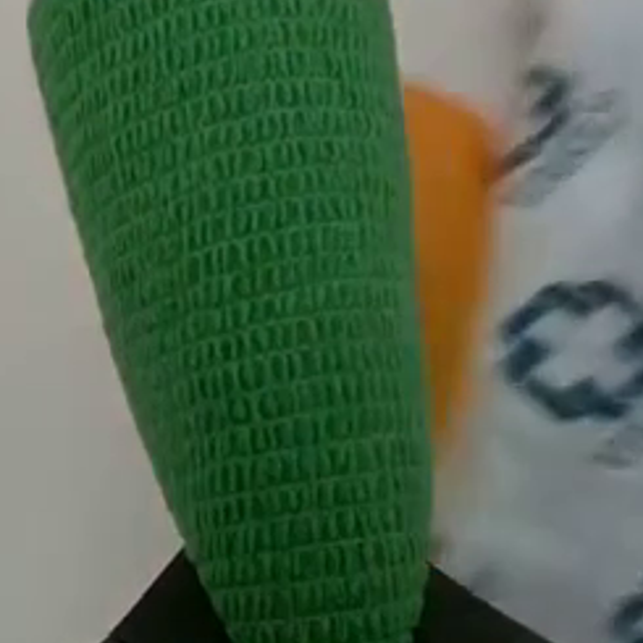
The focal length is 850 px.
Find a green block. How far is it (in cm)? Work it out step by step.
Location: (248, 318)
Edges: (132, 411), (421, 374)
Size in pixels = √((421 − 132)² + (411 − 374)²) = 291 px
Real size ≈ 2.7 cm
Distance = focal length × real size / size in pixels = 850 × 2.7 / 291 = 7.9 cm
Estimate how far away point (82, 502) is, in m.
0.16
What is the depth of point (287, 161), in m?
0.07
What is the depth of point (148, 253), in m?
0.08
